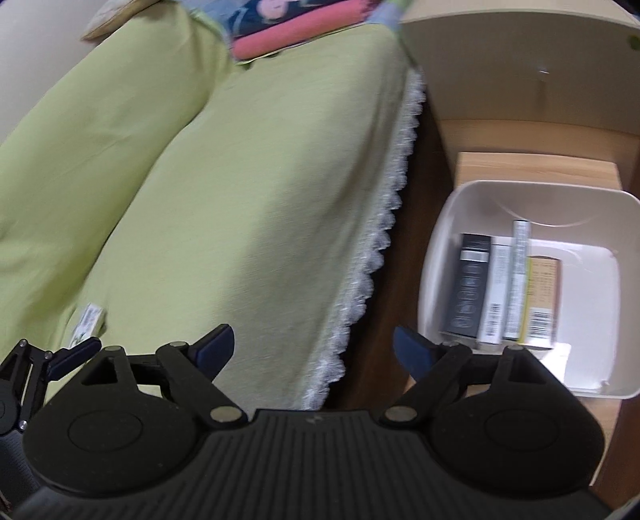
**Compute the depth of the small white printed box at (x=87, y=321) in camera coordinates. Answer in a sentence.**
Along the camera's viewing axis, the small white printed box at (x=87, y=321) is 44.9 centimeters out.

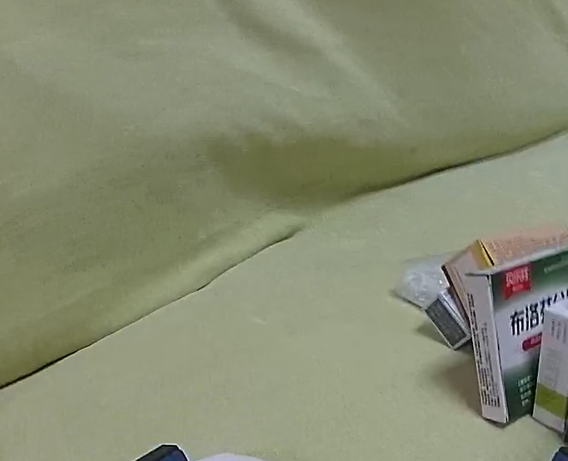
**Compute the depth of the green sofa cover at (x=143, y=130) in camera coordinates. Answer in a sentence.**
Along the camera's viewing axis, the green sofa cover at (x=143, y=130) is 52.7 centimeters out.

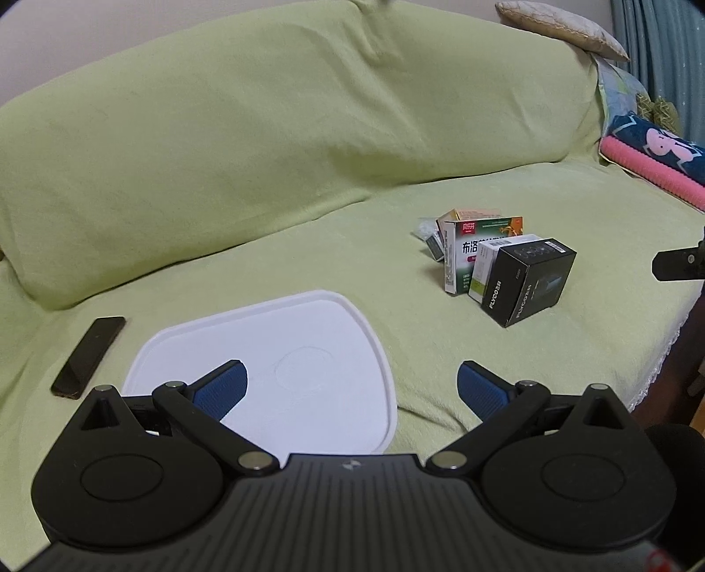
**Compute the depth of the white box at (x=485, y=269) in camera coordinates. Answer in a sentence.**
Along the camera's viewing axis, the white box at (x=485, y=269) is 35.5 centimeters out.

